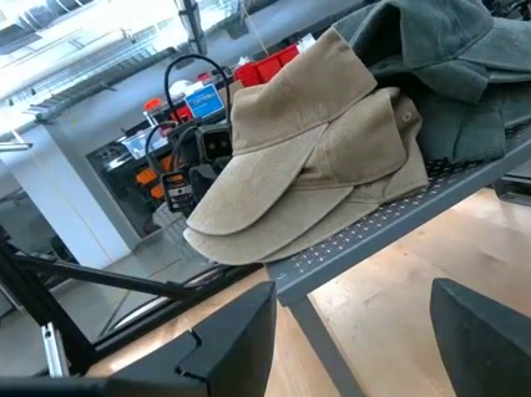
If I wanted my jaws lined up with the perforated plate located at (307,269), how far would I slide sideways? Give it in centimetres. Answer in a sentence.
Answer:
To line the gripper up with the perforated plate located at (307,269), it needs to move 1.5 cm to the left.
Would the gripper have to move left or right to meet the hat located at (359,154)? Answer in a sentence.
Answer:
Measured against the claw, the hat located at (359,154) lies right.
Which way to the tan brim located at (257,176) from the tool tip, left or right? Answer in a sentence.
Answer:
In this image, the tan brim located at (257,176) sits on the gripper's left.
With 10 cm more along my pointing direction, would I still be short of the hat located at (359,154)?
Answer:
yes
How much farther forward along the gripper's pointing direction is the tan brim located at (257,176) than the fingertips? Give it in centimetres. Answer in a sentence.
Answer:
For the fingertips to be even with the tan brim located at (257,176), the arm must advance 23.1 cm.
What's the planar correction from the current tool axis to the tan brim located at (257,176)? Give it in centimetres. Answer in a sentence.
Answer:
In the gripper frame, pointing the fingers straight at the tan brim located at (257,176) calls for a shift of 5.7 cm to the left and 2.2 cm down.
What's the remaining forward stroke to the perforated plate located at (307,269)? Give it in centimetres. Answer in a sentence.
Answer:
The approach depth from the fingertips to the perforated plate located at (307,269) is about 16.7 cm.
